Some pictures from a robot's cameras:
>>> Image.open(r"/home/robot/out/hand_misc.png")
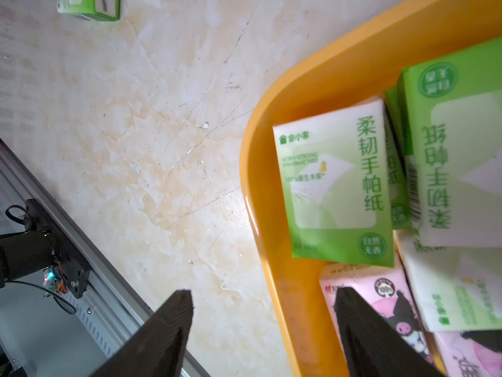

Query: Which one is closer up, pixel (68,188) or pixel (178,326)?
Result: pixel (178,326)
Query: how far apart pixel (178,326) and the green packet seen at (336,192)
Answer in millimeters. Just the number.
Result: 90
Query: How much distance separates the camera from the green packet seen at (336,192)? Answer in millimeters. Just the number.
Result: 103
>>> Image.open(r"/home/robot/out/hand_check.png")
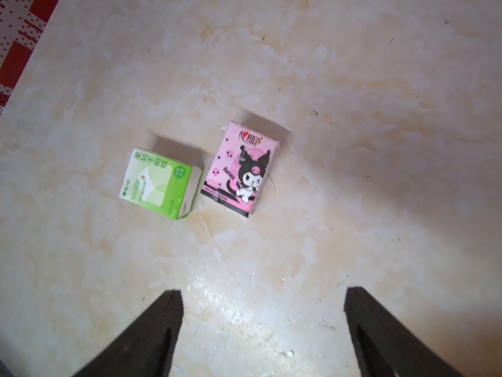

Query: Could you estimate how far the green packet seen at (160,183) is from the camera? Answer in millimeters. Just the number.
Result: 217
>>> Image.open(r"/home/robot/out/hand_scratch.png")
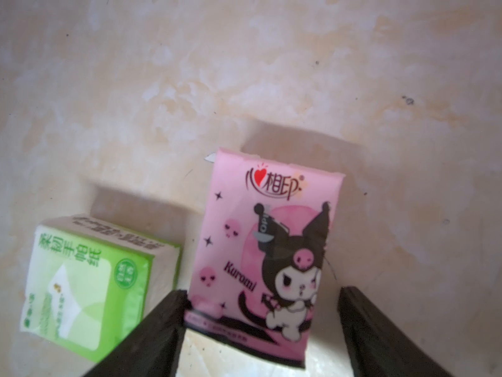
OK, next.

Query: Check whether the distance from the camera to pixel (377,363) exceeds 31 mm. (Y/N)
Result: Y
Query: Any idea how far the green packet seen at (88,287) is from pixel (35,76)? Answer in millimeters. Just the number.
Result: 156
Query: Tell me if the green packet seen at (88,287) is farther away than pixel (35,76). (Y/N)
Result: N
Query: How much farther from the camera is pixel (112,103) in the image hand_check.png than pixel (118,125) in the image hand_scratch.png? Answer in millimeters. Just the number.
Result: 139
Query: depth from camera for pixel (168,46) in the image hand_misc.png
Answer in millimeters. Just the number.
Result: 218
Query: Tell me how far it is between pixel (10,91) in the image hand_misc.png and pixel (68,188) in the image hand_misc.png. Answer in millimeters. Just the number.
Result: 229
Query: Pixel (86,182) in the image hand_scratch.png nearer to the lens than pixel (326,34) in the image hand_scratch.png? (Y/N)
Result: N
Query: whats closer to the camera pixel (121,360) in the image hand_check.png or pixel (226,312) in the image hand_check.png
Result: pixel (121,360) in the image hand_check.png
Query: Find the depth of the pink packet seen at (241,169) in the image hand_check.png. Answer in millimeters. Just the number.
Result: 196
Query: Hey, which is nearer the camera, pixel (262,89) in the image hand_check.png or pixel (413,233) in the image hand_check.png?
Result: pixel (413,233) in the image hand_check.png
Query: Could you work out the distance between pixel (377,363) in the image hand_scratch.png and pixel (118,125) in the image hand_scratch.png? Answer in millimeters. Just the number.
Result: 172
